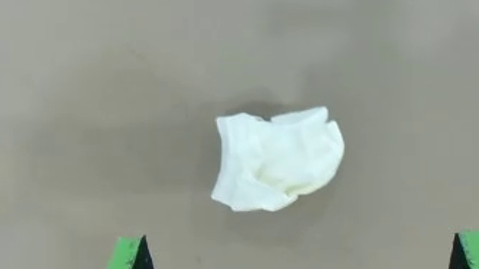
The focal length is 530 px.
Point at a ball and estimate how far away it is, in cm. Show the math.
Pixel: (280, 159)
Edges: (221, 164), (343, 155)
Span in pixels = sqrt((343 - 221)^2 + (164 - 155)^2) = 122 px
Physical span: about 5.2 cm
Depth = focal length * physical span / span in pixels = 530 * 5.2 / 122 = 22.6 cm
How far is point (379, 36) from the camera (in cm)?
22.9
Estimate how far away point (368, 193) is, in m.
0.240
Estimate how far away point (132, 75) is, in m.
0.238
